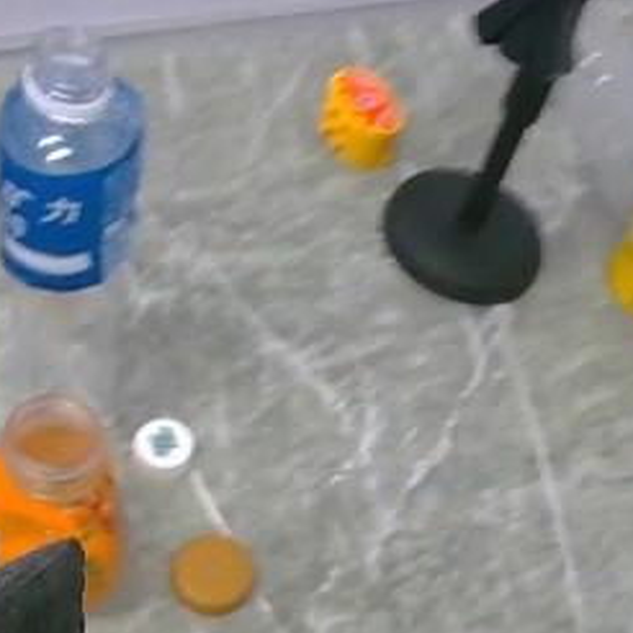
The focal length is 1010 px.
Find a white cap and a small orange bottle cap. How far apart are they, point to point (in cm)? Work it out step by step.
White cap: pixel (163, 446), depth ≈ 51.5 cm
Small orange bottle cap: pixel (214, 575), depth ≈ 48.4 cm
Difference across the image ≈ 7.0 cm
Depth difference = 51.5 - 48.4 = 3.1 cm
Total distance = √(difference across the image² + depth difference²) = √(7.0² + 3.1²) = 7.7 cm
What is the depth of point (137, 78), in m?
0.666
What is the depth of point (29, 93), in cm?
37.2
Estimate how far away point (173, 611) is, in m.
0.481
